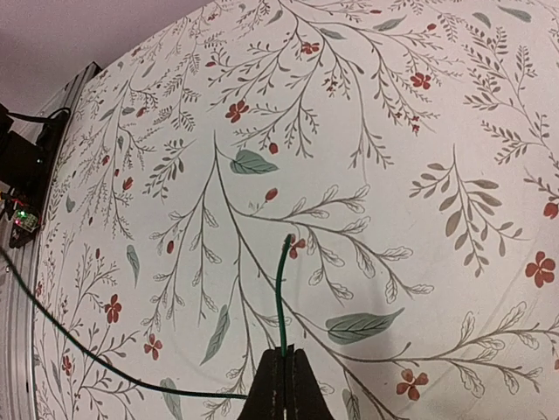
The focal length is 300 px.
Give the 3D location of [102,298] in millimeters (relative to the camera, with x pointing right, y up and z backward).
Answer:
(-127, -65, -180)

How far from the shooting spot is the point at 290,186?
162 millimetres

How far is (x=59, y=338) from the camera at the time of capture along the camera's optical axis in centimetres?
18.3

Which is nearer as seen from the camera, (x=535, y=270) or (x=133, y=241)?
(x=535, y=270)

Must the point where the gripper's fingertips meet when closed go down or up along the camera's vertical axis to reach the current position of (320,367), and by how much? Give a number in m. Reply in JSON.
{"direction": "down", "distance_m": 0.019}

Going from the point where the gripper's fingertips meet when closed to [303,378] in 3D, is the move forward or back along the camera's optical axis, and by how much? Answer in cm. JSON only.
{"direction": "back", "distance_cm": 2.1}

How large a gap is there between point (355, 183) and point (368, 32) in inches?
5.15

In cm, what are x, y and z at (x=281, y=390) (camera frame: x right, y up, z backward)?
(0.0, -4.8, -6.9)

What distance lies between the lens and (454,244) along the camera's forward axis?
120 millimetres

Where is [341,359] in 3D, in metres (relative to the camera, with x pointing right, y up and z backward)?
(0.027, -0.067, -0.119)

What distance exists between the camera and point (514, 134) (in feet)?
0.41

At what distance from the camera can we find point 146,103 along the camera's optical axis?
10.12 inches

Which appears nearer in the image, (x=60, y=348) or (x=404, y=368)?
(x=404, y=368)

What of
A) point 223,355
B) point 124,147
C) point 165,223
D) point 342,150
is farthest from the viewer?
point 124,147

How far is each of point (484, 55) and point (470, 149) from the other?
8.3 centimetres

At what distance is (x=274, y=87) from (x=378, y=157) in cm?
9.4

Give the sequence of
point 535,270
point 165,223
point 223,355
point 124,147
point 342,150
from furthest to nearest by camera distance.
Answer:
point 124,147
point 165,223
point 342,150
point 223,355
point 535,270

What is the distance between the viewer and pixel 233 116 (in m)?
0.20

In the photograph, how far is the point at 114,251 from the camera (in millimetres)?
193

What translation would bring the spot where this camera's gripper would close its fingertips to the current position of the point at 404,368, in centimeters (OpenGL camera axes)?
(5.2, -1.6, -1.4)

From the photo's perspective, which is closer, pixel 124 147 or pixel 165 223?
pixel 165 223

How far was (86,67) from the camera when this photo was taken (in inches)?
15.91

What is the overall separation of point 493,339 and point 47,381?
316 millimetres

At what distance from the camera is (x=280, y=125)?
0.18 metres

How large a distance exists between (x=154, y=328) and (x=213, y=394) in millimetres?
54

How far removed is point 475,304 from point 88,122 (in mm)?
397

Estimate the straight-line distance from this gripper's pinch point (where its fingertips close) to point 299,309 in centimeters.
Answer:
4.2
